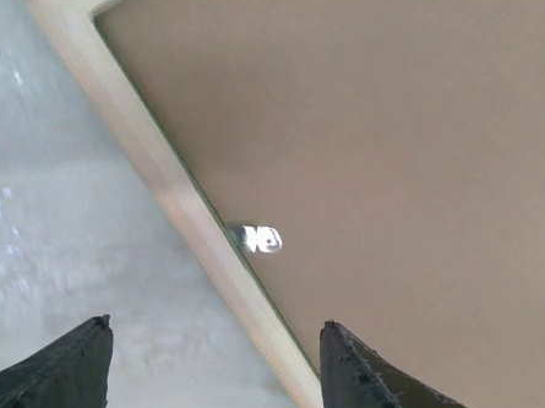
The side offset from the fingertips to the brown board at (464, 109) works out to 95 millimetres to the right.
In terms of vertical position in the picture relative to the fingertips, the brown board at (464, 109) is further up.
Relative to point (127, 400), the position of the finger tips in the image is higher.
